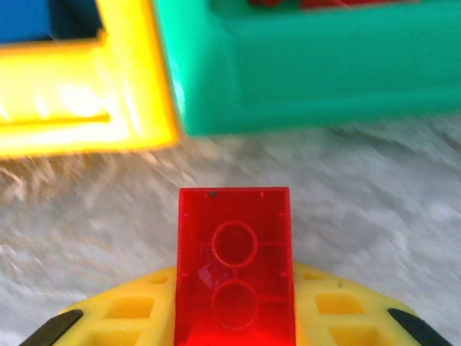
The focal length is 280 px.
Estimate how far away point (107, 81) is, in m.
0.07
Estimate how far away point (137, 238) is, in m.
0.10
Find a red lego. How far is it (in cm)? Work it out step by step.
Position in the image: (235, 295)
Endpoints: (177, 266), (292, 266)
Apparent size = 292 - 177 = 115 px
Real size ≈ 2.9 cm
Distance = focal length · real size / apparent size = 280 · 2.9 / 115 = 7.1 cm
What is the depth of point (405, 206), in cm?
10.0
